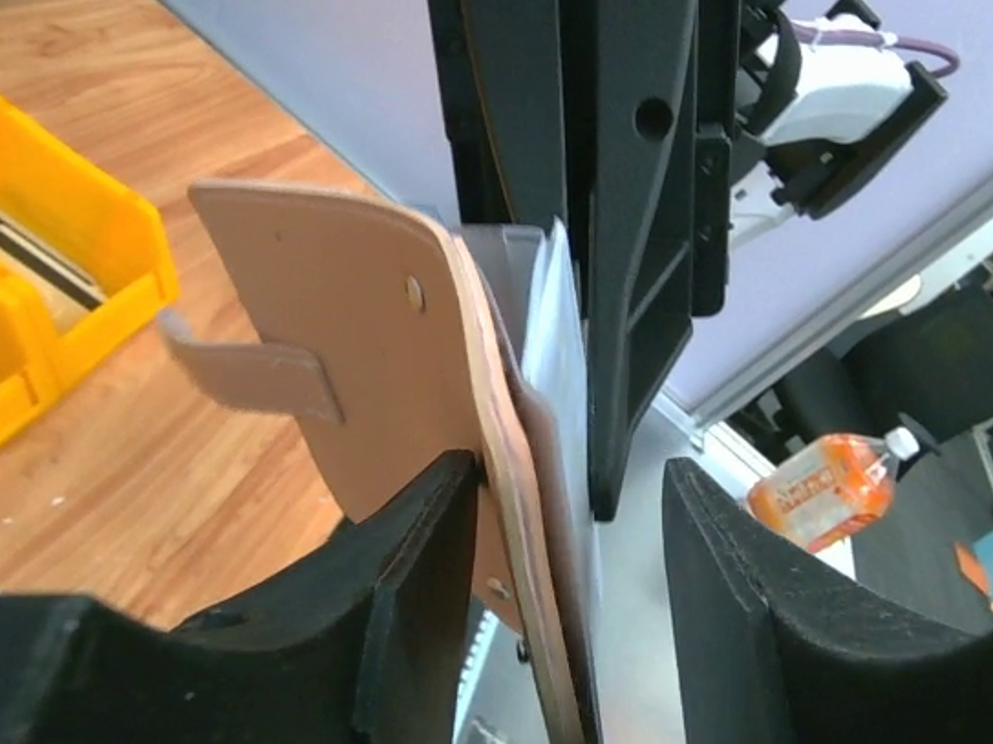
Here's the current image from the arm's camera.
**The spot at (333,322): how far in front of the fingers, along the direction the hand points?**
23 mm

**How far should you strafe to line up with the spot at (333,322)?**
Left: 47 mm

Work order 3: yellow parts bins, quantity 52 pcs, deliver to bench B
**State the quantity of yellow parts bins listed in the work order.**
52 pcs

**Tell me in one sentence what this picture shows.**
Dark gripper fingers are around a tan, folder-like item with a strap, beside a wooden tabletop with a yellow bin, while a bottle with an orange label and black robotic parts appear in the background.

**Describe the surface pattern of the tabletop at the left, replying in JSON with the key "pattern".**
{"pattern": "wood grain"}

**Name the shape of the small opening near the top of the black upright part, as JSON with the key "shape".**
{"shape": "round"}

